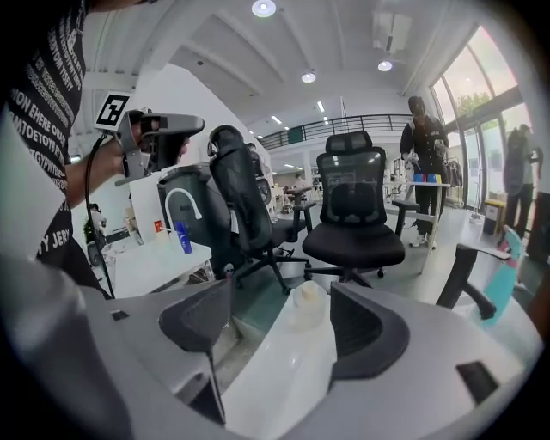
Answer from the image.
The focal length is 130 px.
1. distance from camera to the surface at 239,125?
Around 3.040m
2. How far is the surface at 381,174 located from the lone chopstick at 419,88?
No lone chopstick in this image
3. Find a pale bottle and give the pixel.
305,296
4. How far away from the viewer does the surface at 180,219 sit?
Around 0.962m
